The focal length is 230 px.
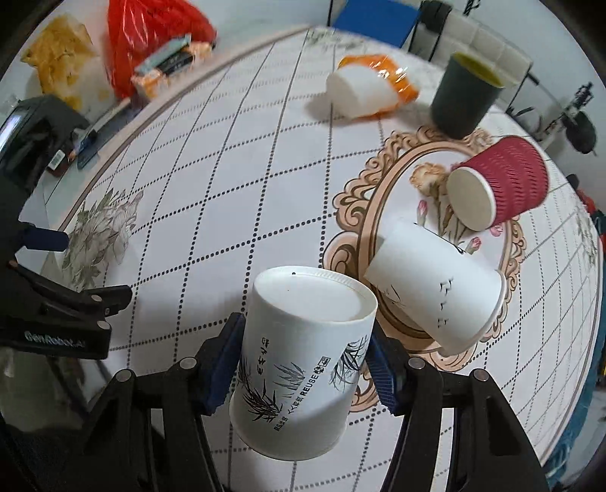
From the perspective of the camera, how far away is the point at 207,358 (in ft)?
0.254

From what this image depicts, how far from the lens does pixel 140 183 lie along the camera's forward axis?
235mm

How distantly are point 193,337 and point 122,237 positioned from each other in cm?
15.2

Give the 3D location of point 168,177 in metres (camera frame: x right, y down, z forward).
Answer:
(-0.157, -0.095, 0.234)

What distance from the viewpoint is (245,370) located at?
0.085m

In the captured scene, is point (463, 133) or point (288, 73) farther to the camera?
point (288, 73)

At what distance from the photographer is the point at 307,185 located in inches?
8.64

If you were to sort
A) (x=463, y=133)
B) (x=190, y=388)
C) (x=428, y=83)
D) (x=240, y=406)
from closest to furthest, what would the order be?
1. (x=190, y=388)
2. (x=240, y=406)
3. (x=463, y=133)
4. (x=428, y=83)

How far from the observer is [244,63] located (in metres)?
0.298

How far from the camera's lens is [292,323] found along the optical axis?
7.4 centimetres

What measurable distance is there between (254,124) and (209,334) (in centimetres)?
23.8

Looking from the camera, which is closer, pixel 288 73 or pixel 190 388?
pixel 190 388

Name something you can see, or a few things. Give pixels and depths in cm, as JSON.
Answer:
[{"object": "white bamboo-printed paper cup", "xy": [303, 363], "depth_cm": 7.4}]

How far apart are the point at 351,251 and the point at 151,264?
0.197m

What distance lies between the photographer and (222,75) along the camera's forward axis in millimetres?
289

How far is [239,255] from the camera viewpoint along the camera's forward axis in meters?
0.204

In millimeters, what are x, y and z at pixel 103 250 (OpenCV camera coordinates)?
(-246, -8, 214)

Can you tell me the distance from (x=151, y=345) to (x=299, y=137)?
26.9 cm
